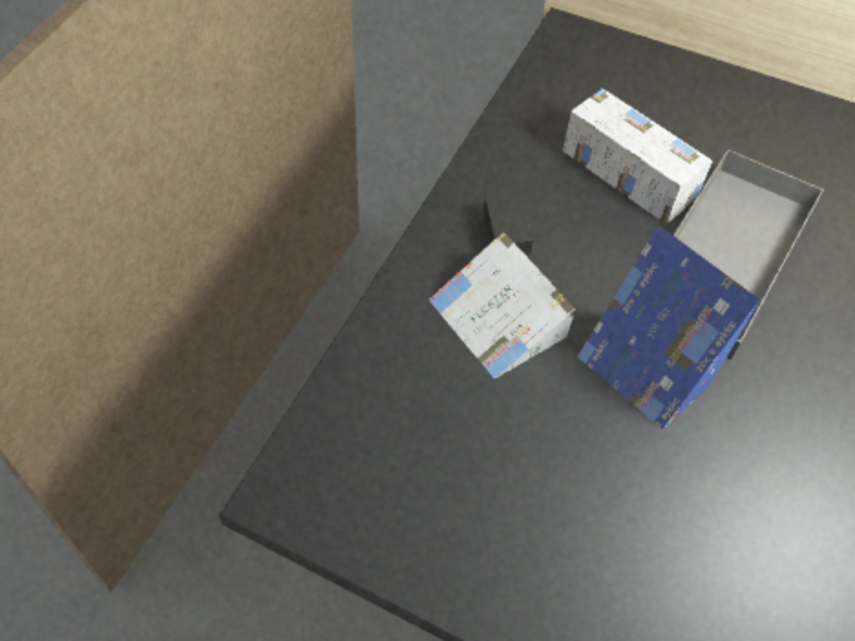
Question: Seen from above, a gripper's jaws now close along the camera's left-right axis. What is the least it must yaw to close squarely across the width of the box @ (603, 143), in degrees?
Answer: 47

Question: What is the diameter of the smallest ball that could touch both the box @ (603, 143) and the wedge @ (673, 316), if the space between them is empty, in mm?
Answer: 159

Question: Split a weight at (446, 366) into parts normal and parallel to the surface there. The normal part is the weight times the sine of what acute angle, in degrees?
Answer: 90

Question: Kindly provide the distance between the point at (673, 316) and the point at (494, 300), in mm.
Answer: 203

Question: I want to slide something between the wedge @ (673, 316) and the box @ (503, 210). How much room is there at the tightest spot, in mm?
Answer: 137

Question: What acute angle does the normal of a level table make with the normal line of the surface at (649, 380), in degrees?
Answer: 65

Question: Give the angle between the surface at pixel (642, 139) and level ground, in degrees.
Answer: 0

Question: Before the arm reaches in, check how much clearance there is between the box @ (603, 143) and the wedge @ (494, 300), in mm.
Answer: 195

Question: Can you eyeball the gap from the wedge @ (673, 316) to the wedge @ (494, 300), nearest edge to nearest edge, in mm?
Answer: 26

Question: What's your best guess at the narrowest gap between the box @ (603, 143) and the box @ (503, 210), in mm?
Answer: 117

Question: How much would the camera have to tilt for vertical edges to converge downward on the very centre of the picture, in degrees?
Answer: 34

